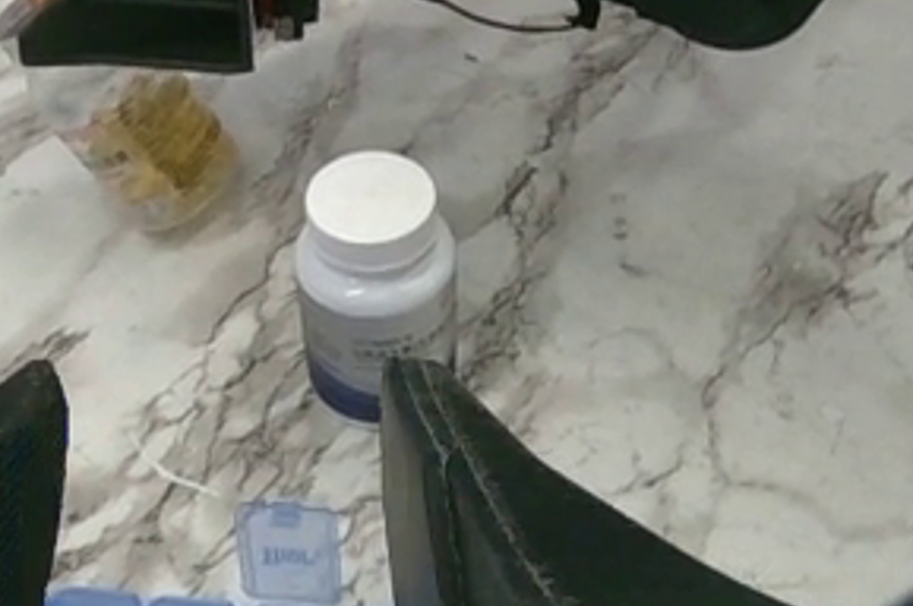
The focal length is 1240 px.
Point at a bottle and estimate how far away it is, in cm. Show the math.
Pixel: (374, 263)
Endpoints: (301, 287), (453, 287)
Span in the image = 453 - 301 = 152 px
Real span ~ 4.5 cm
Depth = focal length * real span / span in the image = 1240 * 4.5 / 152 = 36.7 cm
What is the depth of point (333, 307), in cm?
37.1
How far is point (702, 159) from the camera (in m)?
0.48
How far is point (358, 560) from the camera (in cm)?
38.1
